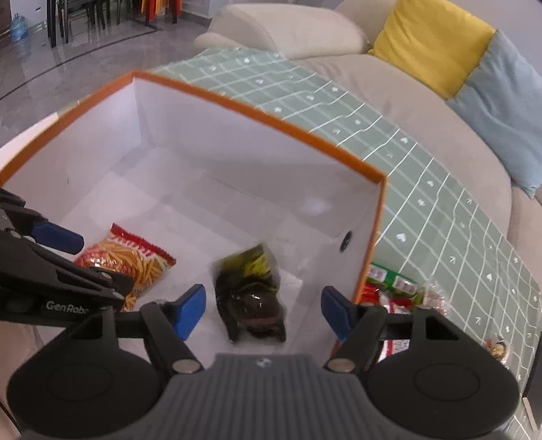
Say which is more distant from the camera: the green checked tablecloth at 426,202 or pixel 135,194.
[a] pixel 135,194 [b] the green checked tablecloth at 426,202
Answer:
b
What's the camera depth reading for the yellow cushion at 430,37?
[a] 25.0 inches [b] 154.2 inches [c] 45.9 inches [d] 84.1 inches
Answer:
a
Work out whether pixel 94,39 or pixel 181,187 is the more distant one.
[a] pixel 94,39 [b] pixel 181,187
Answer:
a
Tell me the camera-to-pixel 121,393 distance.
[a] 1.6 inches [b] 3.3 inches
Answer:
a
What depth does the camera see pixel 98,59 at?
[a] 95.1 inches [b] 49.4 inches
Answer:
b
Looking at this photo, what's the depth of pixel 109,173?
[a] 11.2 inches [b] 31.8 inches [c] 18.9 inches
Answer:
a
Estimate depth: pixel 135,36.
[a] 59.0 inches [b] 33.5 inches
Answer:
a
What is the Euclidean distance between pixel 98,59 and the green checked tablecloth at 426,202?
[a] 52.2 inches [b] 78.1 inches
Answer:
b
